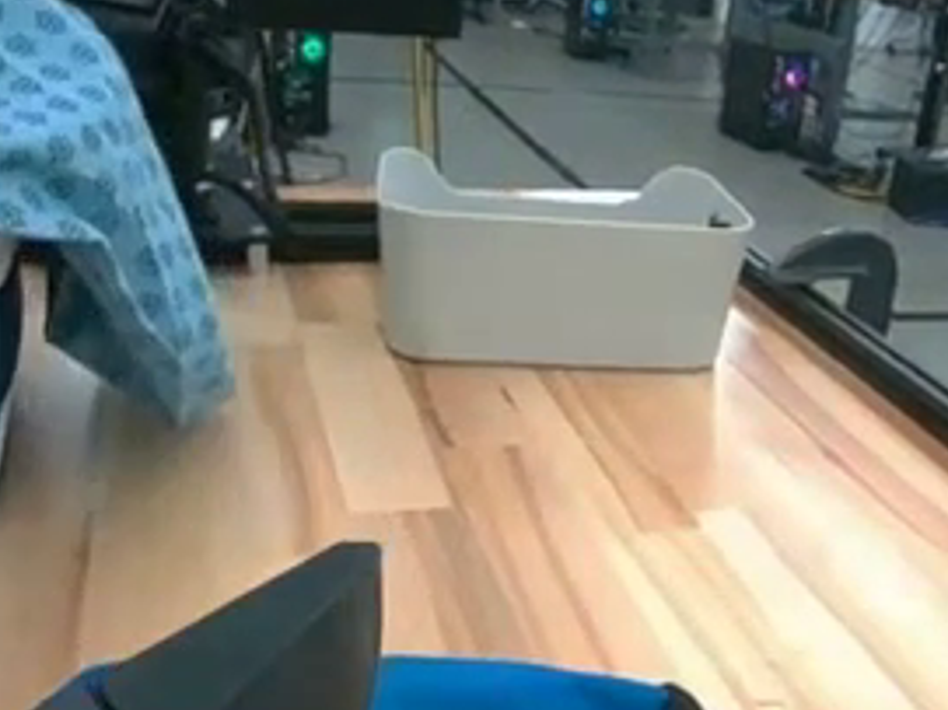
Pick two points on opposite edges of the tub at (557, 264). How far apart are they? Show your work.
Real size ≈ 18.3 cm
Edge pixels: (379, 253), (739, 269)
Apparent size = √((739 - 379)² + (269 - 253)²) = 360 px
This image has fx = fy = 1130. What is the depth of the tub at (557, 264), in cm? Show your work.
Depth = focal length × real size / apparent size = 1130 × 18.3 / 360 = 57.4 cm
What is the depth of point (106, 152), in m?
0.369
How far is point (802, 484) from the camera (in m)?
0.507
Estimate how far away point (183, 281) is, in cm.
41.4
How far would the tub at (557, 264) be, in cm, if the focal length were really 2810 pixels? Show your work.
Depth = focal length × real size / apparent size = 2810 × 18.3 / 360 = 142.8 cm
